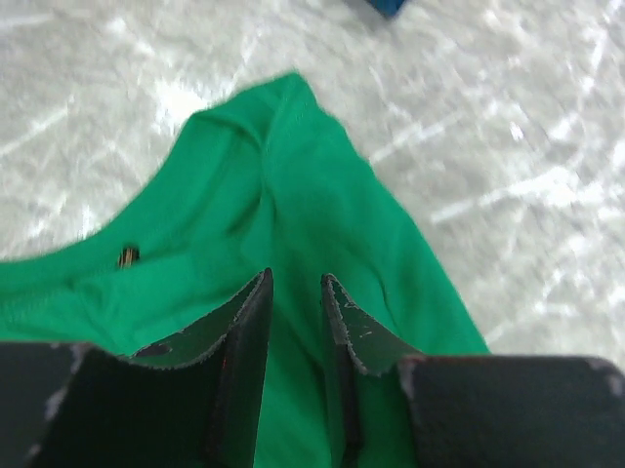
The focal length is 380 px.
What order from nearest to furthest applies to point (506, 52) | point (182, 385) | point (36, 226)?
point (182, 385) → point (36, 226) → point (506, 52)

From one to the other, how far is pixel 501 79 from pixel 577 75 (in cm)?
4.5

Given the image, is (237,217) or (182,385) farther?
(237,217)

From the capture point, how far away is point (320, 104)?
189mm

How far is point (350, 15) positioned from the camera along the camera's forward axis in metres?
0.186

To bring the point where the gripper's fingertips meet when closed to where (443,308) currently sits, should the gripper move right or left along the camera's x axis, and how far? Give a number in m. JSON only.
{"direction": "right", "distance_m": 0.073}

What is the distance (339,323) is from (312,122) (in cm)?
11.5

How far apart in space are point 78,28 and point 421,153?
0.172m

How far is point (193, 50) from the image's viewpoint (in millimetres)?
178

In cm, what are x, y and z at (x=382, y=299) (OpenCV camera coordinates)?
(3.5, 3.1, 18.8)

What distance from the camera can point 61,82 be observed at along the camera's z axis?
0.172 meters

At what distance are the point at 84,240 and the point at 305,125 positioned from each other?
0.386 feet

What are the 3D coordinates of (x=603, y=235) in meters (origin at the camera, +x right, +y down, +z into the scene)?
(0.170, -0.001, 0.220)

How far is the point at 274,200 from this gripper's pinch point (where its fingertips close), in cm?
4.8

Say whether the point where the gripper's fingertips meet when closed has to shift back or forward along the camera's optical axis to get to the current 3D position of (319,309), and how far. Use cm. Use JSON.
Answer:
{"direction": "forward", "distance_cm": 3.5}

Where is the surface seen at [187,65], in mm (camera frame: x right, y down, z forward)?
(-58, -80, 178)

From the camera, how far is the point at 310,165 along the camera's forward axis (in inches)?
7.12

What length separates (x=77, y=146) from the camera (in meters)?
0.176

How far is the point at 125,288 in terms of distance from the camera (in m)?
0.176

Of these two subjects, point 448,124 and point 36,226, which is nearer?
point 36,226

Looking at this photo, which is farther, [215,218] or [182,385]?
[215,218]

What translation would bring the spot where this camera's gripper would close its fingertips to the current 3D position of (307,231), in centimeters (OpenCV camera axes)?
(0.4, -2.0, 3.2)

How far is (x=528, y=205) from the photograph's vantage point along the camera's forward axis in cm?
21.1

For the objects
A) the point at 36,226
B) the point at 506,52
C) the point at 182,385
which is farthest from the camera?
the point at 506,52

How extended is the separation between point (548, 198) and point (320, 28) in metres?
0.154

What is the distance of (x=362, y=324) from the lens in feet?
0.308

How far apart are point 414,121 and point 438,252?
0.231 feet
